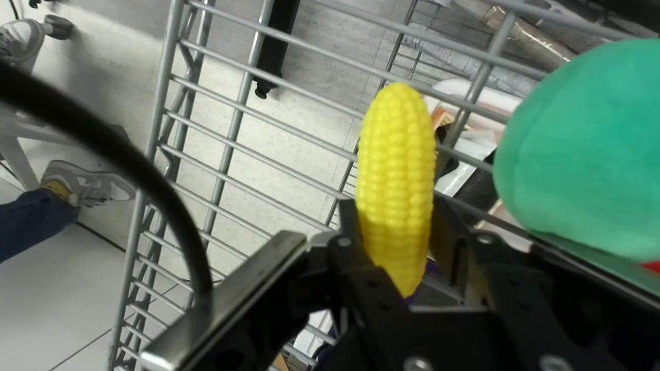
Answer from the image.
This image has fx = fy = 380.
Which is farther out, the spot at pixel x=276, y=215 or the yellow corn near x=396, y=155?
The spot at pixel x=276, y=215
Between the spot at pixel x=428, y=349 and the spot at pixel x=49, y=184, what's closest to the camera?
The spot at pixel x=428, y=349
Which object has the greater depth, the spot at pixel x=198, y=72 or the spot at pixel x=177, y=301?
The spot at pixel x=177, y=301
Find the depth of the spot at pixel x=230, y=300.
~94 millimeters
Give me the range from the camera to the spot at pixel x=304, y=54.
~927 millimeters
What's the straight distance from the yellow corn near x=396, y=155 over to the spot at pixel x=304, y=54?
~842 millimeters
